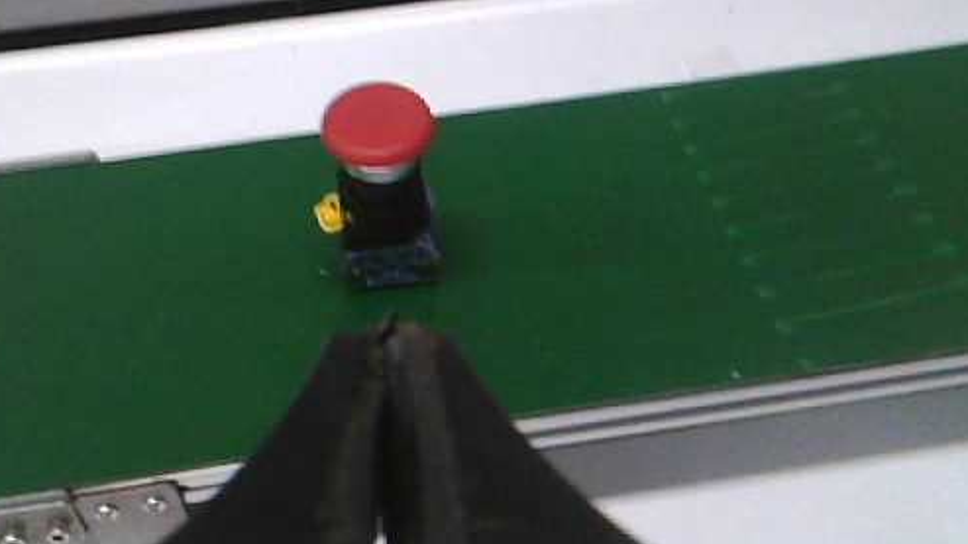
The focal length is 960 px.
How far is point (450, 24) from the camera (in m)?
0.57
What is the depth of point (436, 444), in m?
0.09
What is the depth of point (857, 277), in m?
0.36
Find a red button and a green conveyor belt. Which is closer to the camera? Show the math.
Red button: pixel (376, 124), depth ≈ 31.8 cm
Green conveyor belt: pixel (114, 321), depth ≈ 36.1 cm
Compare the depths: 31.8 < 36.1
Closer to the camera: red button
